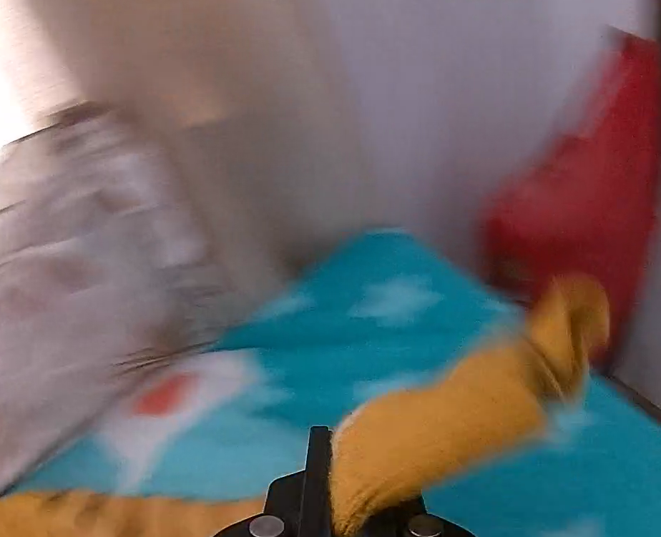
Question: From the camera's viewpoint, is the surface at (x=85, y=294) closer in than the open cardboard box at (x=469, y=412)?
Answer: Not found.

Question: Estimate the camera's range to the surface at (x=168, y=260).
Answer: Approximately 0.322m.

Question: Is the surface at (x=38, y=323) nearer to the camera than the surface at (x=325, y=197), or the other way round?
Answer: The surface at (x=38, y=323).

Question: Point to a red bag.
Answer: (x=591, y=188)

